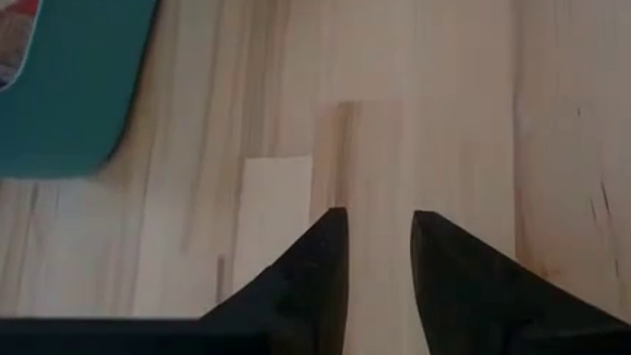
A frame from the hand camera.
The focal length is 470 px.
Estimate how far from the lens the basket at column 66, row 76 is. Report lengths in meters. 0.262 meters
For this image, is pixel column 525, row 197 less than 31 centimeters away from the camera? yes
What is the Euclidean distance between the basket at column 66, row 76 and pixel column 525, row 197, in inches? 9.5 inches
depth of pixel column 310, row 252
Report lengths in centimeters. 8.1 centimeters
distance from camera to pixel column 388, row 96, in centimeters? 21.6 centimeters
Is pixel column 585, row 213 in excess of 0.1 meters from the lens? yes
